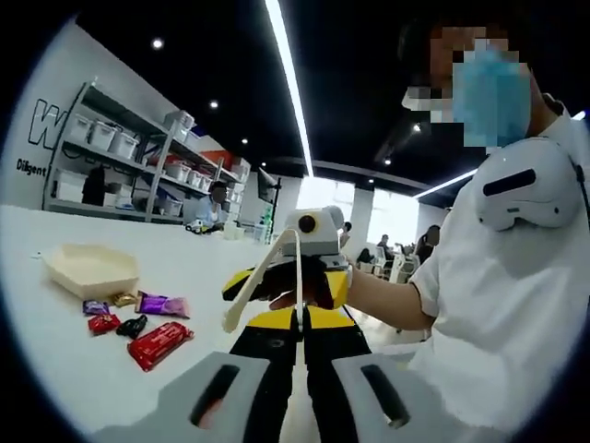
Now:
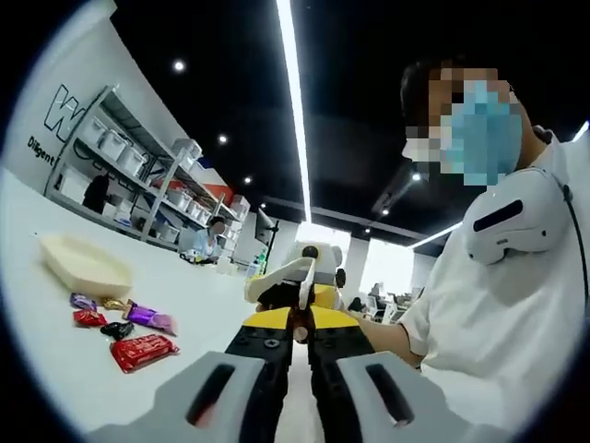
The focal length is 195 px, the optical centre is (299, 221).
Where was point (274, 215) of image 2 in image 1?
[275, 172]
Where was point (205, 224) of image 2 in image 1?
[207, 191]
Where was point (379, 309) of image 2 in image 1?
[387, 260]
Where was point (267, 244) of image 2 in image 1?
[272, 201]
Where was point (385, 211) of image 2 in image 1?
[388, 161]
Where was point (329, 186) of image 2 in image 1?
[329, 140]
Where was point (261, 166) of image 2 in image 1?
[256, 127]
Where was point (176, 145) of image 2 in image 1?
[167, 119]
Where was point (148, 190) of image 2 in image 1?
[146, 170]
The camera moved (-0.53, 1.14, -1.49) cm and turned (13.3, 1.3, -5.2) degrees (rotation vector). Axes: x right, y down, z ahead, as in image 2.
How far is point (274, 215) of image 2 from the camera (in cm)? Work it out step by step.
Match in image 1: (275, 172)
Lens distortion: small
With the camera's turn undone = (275, 172) rotated by (-13.3, -1.3, 5.2) degrees = (274, 216)
Shift in y = 216 − 215 = 1 px, too small to triangulate
Estimated depth ≈ 586.5 cm
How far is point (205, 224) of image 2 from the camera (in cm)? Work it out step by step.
Match in image 1: (207, 191)
Lens distortion: too large to triangulate
Estimated depth ≈ 341.4 cm
